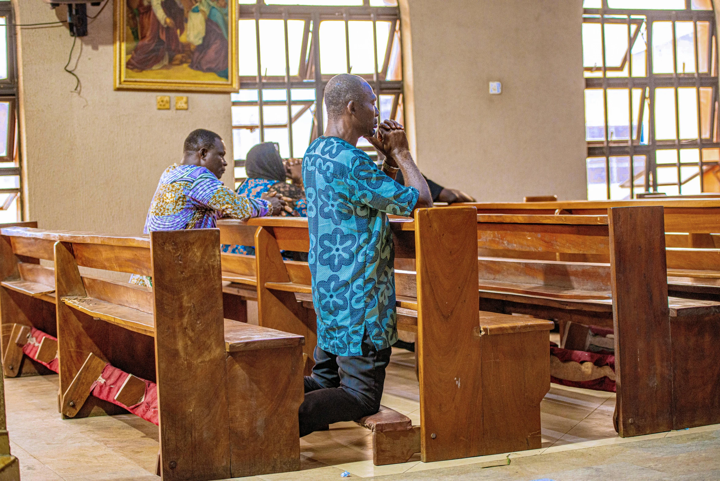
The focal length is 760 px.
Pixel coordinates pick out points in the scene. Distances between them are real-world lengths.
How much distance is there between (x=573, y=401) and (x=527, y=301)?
58cm

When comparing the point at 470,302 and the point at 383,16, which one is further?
the point at 383,16

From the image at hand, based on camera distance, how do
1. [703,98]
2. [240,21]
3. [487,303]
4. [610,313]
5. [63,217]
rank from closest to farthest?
[610,313], [487,303], [63,217], [240,21], [703,98]

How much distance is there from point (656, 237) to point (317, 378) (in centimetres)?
144

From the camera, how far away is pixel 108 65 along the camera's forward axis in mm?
6867

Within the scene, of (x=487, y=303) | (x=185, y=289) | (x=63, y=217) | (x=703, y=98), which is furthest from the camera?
(x=703, y=98)

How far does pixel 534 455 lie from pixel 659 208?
1.08 m

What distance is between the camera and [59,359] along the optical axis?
3.69 m

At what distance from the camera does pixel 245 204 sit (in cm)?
376

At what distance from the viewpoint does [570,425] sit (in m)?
3.24

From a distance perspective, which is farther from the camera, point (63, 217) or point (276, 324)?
point (63, 217)

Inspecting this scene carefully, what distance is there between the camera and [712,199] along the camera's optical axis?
3551 millimetres

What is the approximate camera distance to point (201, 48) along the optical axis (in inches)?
279

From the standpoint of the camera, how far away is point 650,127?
30.3 feet

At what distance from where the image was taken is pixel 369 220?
2752mm

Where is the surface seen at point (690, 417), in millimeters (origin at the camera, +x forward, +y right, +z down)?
(3062, 1325, 710)

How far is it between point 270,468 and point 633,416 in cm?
140

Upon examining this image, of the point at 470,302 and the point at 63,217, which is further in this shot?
the point at 63,217

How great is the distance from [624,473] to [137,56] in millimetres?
5770

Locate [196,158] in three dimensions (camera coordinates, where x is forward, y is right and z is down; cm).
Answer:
(404, -86, -43)

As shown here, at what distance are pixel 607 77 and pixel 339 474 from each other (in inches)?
299

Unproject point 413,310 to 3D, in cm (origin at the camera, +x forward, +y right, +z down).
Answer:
(305, 21, 28)

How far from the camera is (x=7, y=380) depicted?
4.64 meters
